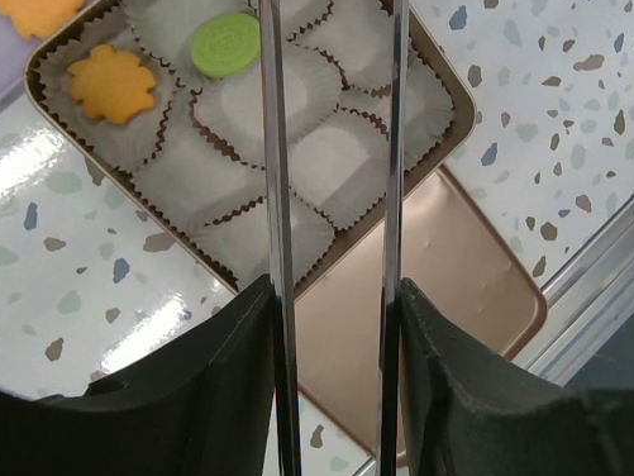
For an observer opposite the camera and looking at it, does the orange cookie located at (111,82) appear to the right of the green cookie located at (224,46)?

yes

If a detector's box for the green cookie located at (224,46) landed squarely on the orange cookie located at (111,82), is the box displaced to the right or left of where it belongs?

left

